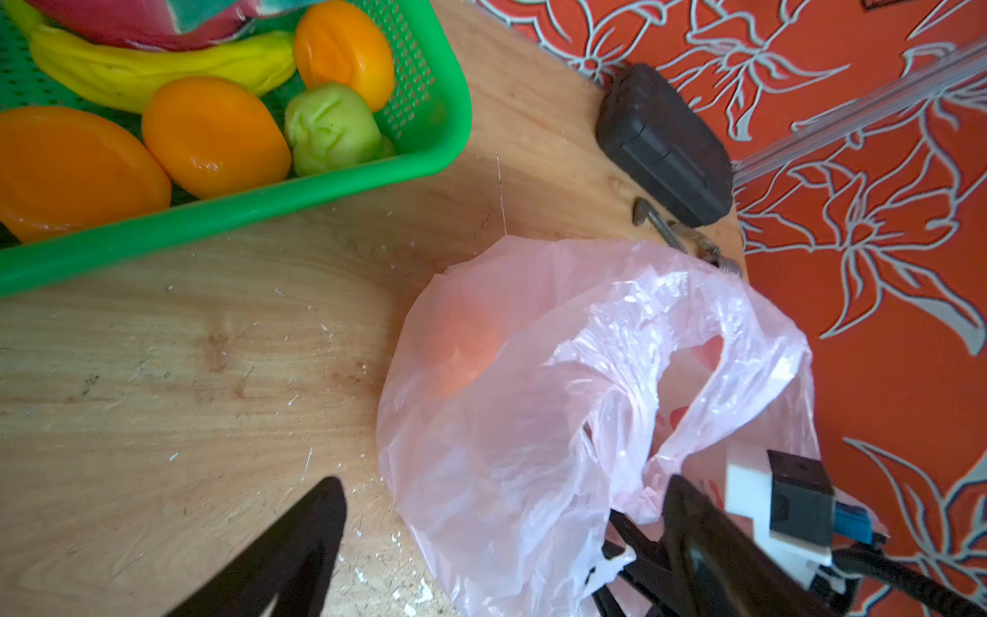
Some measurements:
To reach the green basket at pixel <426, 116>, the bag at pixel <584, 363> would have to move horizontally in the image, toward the left.
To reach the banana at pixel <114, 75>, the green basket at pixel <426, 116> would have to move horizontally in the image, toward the left.
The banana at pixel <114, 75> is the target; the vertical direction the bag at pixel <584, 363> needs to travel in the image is up.
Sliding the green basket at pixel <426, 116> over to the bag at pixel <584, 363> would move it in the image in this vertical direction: down.
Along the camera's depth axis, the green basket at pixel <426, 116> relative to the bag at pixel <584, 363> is farther.
